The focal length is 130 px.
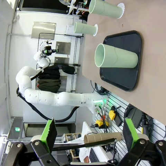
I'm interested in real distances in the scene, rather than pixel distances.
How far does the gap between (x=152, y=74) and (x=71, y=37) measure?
13.791 ft

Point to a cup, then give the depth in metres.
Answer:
(117, 57), 0.430 metres

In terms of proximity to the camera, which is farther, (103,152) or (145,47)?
(103,152)

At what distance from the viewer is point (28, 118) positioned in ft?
13.281

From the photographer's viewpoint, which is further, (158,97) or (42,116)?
(42,116)

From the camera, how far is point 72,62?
441.2 centimetres

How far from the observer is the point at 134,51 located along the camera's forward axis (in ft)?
1.602

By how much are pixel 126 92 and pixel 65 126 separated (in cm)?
484.6

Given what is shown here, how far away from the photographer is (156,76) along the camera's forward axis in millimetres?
379

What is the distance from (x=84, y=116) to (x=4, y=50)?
11.246 feet

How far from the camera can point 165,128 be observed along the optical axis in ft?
1.474

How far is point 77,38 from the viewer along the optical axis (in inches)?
168.03

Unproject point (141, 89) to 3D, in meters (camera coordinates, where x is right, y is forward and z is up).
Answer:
(0.226, 0.446, -0.025)

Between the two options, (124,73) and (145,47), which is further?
(124,73)

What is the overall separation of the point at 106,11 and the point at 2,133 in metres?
4.548

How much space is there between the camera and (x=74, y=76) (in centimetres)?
449.8

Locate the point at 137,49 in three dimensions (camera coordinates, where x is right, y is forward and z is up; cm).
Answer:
(22.2, 46.7, 13.6)

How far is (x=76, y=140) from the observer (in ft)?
3.414
